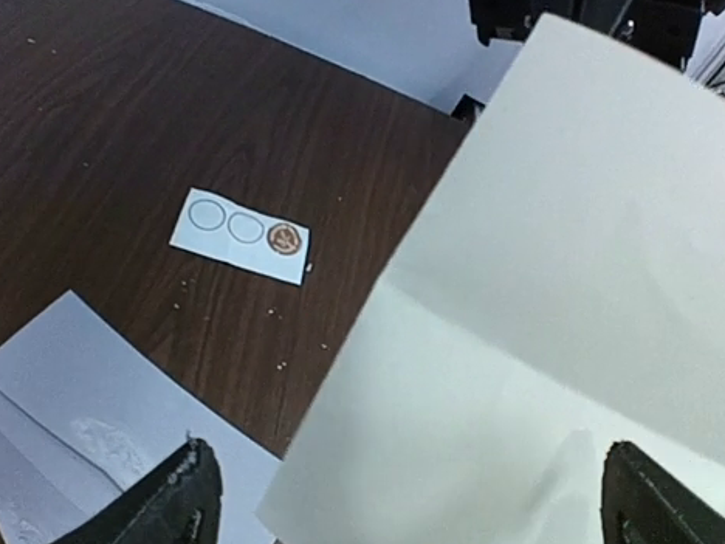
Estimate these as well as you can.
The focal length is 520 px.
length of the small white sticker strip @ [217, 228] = 4.5 inches
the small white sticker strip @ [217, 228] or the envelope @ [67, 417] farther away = The small white sticker strip
